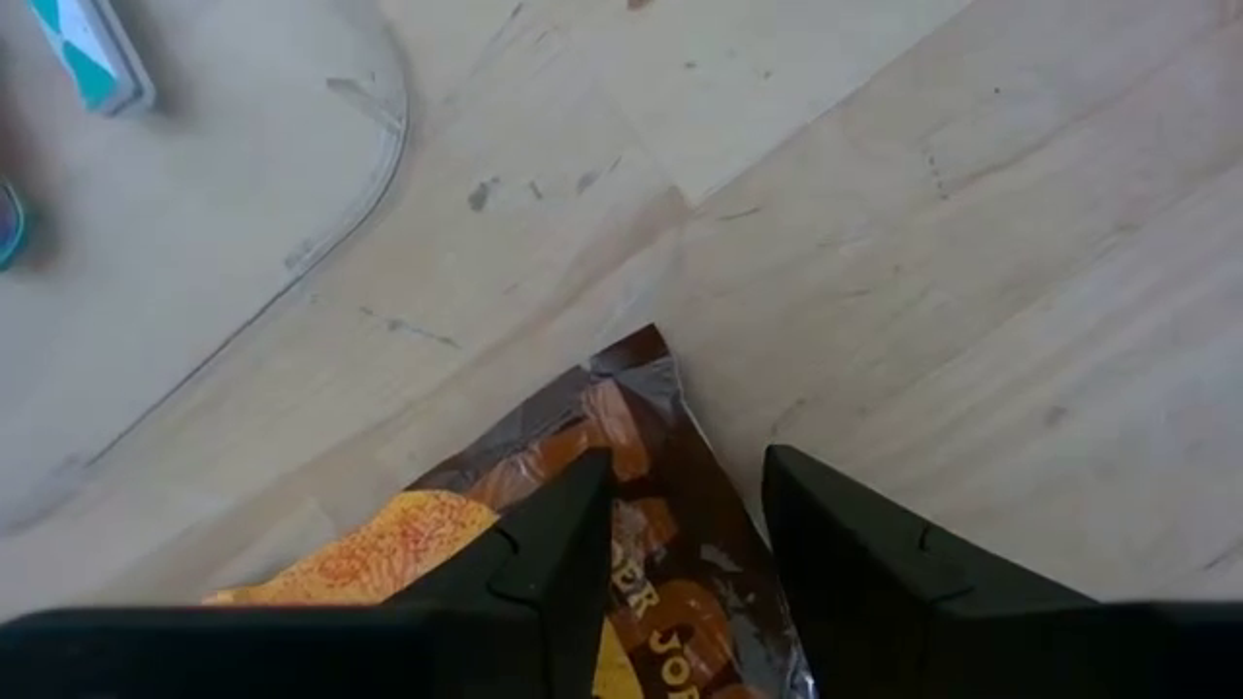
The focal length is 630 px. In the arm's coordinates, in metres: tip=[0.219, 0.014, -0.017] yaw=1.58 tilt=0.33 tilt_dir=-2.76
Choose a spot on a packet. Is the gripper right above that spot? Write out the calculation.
Packet: at (651, 360)
Spot straight below the gripper: (684, 465)
Error right in the image ≈ -0.005 m
Error up in the image ≈ 0.019 m
Image right, in the arm's axes = (cos(yaw), sin(yaw)) = (cos(1.58), sin(1.58)) = (-0.009, 1.000)
Image up, in the arm's axes = (-sin(yaw), cos(yaw)) = (-1.000, -0.009)
Move = error right × image right + error up × image up = -0.005 × (-0.009, 1.000) + 0.019 × (-1.000, -0.009) = (-0.019, -0.005) m
Target = tip + move = (0.219, 0.014) + (-0.019, -0.005) = (0.200, 0.009) m
Length of the move = √((-0.019)² + (-0.005)²) = 0.01965 m
Lined up (within 0.02 m)? 0.01965 < 0.02, so yes
